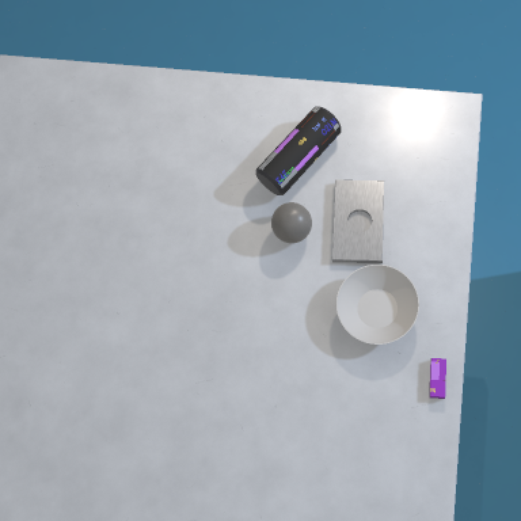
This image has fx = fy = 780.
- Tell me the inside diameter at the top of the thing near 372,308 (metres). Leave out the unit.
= 0.107
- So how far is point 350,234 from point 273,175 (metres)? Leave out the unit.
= 0.134
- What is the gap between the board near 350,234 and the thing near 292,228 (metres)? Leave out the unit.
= 0.031
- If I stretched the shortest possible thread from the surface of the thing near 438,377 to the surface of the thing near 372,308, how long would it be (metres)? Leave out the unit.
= 0.047
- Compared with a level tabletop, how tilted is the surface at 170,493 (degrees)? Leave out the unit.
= 0
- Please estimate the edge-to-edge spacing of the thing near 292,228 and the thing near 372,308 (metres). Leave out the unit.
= 0.082
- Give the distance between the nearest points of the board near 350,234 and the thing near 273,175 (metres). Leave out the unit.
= 0.040
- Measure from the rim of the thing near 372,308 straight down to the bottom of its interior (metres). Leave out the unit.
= 0.025
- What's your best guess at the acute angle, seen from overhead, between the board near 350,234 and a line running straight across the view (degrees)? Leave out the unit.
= 86
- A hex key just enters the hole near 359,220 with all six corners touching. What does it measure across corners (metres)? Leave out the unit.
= 0.035
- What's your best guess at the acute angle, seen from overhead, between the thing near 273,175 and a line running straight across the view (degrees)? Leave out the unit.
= 48
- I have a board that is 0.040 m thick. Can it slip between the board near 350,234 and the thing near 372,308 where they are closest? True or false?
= false
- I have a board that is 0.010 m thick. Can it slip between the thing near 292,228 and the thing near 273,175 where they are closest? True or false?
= true
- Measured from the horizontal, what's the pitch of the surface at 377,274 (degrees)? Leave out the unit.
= 43
